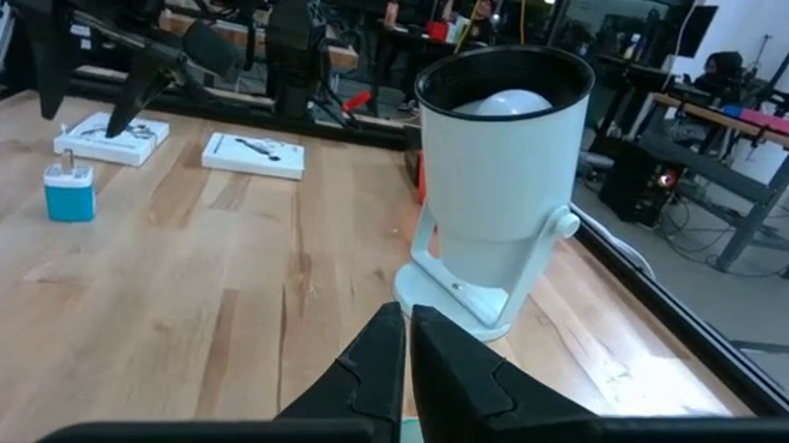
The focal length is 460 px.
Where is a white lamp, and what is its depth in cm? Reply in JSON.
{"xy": [496, 177], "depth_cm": 27.8}
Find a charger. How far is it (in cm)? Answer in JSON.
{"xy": [68, 195], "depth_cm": 36.8}
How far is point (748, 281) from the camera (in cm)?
283.6
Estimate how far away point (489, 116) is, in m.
0.26
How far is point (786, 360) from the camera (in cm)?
212.6
